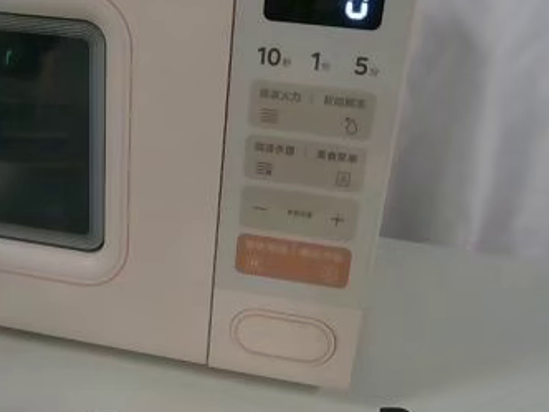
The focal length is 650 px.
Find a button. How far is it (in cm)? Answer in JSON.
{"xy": [283, 336], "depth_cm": 35.4}
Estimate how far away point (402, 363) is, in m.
0.41
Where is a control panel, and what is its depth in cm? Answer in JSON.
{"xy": [310, 144], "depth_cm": 31.2}
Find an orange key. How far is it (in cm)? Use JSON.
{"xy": [293, 262], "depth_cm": 33.6}
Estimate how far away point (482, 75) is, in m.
0.60
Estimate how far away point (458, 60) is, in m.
0.60
